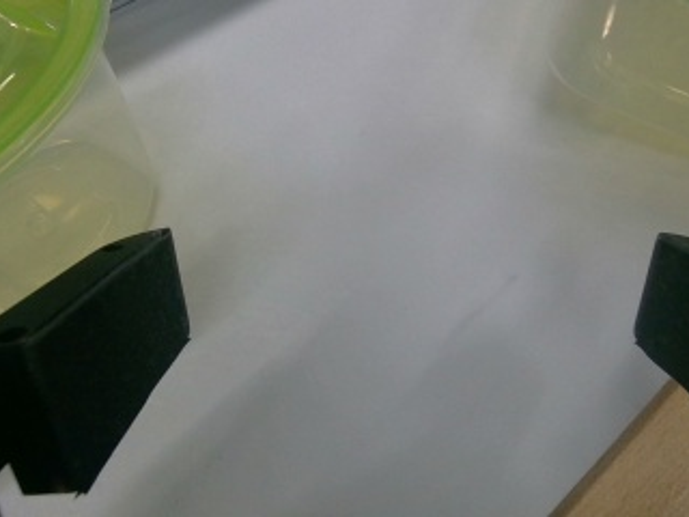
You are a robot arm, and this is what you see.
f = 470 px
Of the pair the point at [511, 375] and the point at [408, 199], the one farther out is the point at [408, 199].
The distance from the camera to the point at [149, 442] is 118 millimeters.
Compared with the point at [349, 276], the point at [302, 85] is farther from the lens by 42 millimeters.
